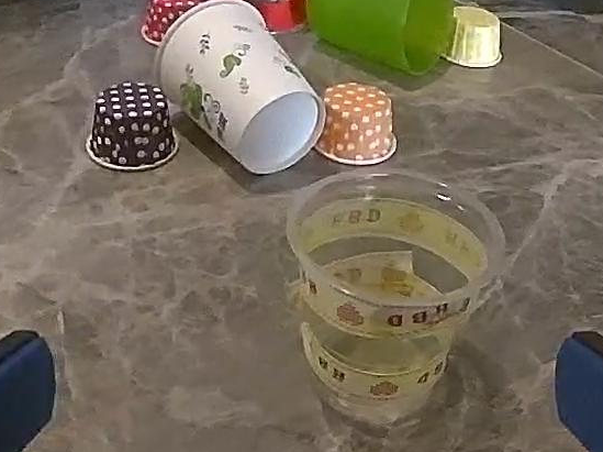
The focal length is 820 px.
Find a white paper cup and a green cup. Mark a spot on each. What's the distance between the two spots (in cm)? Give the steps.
White paper cup: at (226, 70), depth ~ 41.6 cm
Green cup: at (386, 11), depth ~ 50.9 cm
Difference across the image ~ 10.3 cm
Depth difference = 50.9 - 41.6 = 9.3 cm
Total distance = sqrt(difference across the image**2 + depth difference**2) = sqrt(10.3**2 + 9.3**2) = 13.9 cm
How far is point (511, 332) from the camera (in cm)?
34.8
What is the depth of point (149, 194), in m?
0.411
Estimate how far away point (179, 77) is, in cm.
43.4
